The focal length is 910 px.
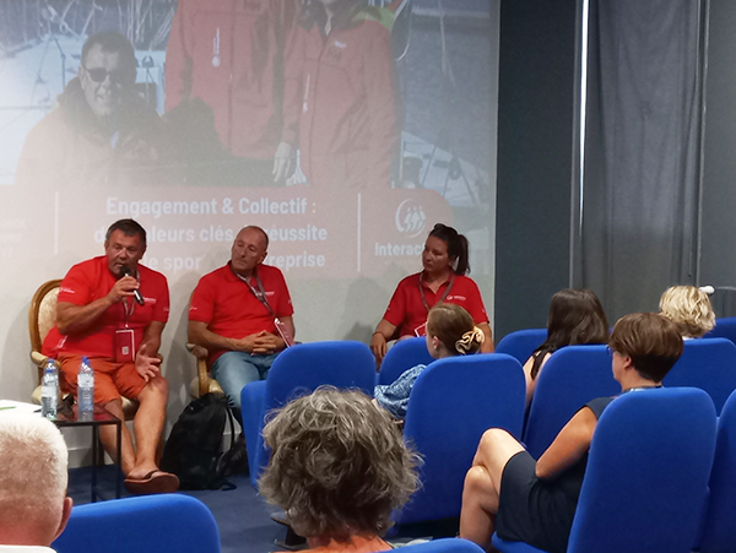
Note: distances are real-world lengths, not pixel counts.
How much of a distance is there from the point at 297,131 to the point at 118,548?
4.51 metres

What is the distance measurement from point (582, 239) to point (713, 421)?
11.6ft

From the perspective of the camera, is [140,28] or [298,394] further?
[140,28]

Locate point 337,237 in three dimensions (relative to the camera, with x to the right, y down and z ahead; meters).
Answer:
(-0.20, -0.26, 5.98)

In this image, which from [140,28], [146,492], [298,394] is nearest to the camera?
[298,394]

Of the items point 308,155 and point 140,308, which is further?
point 308,155

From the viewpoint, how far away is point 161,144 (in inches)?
212

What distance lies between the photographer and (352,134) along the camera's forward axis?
6008 millimetres

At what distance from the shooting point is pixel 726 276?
5.44m

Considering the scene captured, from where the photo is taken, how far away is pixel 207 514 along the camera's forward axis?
159 centimetres

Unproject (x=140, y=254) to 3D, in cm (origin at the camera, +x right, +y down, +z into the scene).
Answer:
(-122, -12, 485)

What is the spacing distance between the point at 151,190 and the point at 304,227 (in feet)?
3.33

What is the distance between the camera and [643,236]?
18.8 feet

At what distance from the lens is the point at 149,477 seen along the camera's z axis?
4336 mm

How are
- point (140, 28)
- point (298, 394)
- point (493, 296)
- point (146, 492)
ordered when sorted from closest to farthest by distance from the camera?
point (298, 394) < point (146, 492) < point (140, 28) < point (493, 296)

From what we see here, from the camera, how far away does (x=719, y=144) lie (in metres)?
5.41

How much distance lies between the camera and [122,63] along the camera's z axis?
525 centimetres

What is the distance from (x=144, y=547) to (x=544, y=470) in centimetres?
149

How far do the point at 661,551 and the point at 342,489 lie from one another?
1.50m

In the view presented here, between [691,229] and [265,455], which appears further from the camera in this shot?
[691,229]

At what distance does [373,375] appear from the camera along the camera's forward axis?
3691 mm

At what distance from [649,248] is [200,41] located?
306cm

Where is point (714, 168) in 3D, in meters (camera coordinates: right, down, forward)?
(2.08, -0.65, 5.46)
